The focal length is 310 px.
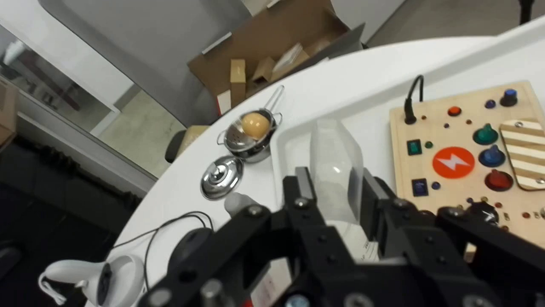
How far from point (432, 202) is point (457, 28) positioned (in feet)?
4.919

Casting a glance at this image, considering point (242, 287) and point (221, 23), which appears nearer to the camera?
point (242, 287)

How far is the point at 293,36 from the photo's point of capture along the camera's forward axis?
902 mm

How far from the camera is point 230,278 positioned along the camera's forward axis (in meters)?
0.101

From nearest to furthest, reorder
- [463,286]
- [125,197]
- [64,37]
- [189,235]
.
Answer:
[463,286], [189,235], [125,197], [64,37]

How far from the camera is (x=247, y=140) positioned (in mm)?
541

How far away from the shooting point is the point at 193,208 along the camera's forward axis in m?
0.576

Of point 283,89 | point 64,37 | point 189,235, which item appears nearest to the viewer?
point 189,235

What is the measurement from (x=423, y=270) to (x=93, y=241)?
913 mm

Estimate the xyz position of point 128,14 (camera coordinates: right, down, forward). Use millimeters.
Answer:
(-371, -361, 812)

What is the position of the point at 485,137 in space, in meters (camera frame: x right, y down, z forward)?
(0.242, -0.018, 0.355)

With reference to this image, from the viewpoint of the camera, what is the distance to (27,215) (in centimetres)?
70.8

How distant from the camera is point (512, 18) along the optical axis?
4.453 feet

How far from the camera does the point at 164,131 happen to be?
2393 mm

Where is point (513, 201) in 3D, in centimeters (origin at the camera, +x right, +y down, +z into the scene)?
(23.9, 4.7, 30.9)

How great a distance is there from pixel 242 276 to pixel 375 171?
1.160 ft

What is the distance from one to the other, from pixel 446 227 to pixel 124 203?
1.107m

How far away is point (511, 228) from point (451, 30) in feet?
4.963

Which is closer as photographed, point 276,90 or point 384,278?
point 384,278

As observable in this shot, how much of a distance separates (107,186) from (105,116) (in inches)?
82.60

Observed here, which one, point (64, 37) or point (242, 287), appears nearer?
point (242, 287)

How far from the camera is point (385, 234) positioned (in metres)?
0.132

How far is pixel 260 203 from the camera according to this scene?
504 mm
